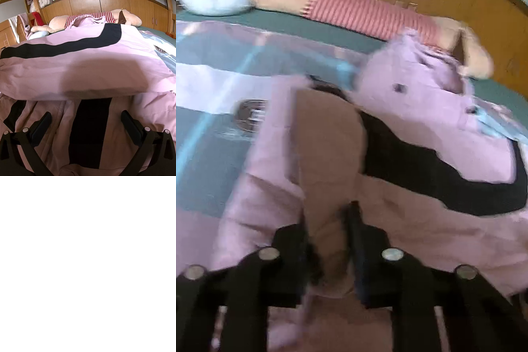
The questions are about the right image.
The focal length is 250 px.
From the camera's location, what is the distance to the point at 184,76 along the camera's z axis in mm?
314

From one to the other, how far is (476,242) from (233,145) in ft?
0.93

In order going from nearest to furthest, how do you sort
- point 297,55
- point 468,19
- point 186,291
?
1. point 186,291
2. point 297,55
3. point 468,19

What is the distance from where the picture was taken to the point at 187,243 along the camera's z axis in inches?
6.81

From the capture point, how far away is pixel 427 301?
61 millimetres

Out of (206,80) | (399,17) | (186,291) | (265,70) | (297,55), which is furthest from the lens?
(399,17)

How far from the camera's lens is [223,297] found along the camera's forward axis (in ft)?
0.22

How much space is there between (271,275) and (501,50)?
150.2 centimetres

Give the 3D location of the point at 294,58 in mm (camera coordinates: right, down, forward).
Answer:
(-123, -253, 473)

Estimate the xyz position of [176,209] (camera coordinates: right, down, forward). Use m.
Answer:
(-0.164, 0.037, 0.187)

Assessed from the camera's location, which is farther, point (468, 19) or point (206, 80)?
point (468, 19)

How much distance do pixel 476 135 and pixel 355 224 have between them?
0.26 metres

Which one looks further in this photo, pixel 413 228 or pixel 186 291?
pixel 413 228

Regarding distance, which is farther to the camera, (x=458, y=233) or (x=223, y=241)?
(x=458, y=233)

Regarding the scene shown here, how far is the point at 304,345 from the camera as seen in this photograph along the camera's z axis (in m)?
0.13

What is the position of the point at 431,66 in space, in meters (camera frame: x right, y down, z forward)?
(0.210, -0.273, 0.558)

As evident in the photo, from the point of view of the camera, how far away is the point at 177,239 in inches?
6.71

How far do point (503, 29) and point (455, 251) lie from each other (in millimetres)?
1363

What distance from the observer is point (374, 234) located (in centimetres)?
9.7

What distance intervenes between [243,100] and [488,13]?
128.4cm

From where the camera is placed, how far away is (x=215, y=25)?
473mm

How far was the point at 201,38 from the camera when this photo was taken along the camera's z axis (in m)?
0.42
